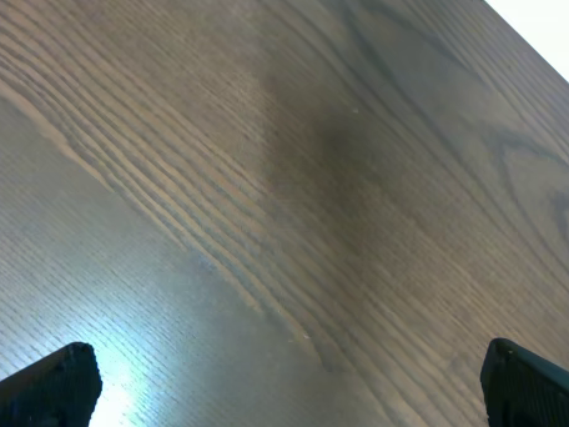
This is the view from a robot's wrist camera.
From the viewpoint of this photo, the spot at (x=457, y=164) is 36.7 cm away.
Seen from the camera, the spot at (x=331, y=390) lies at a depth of 33.0 cm.
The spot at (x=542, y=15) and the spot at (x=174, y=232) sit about 37.5 cm from each other.
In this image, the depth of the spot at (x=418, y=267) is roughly 35.2 cm.
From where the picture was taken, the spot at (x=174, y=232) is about 31.9 cm away.
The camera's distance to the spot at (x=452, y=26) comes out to 37.8 cm.
